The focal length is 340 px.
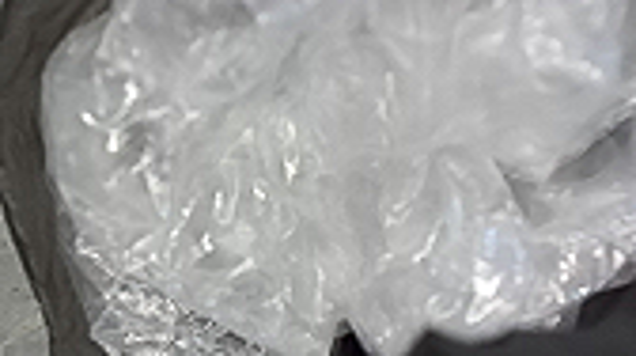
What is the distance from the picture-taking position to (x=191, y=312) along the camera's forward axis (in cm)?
15.4

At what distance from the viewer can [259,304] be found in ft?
0.46

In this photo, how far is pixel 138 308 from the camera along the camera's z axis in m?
0.16

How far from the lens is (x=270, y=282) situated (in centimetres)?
13.9

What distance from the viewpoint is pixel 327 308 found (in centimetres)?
13.2

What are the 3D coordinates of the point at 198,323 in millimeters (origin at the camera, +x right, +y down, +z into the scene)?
(-57, 70, 164)

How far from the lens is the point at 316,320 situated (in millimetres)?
134

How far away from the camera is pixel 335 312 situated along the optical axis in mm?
130

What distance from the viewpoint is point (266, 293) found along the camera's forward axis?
139 mm

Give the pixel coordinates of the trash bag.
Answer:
(312, 172)
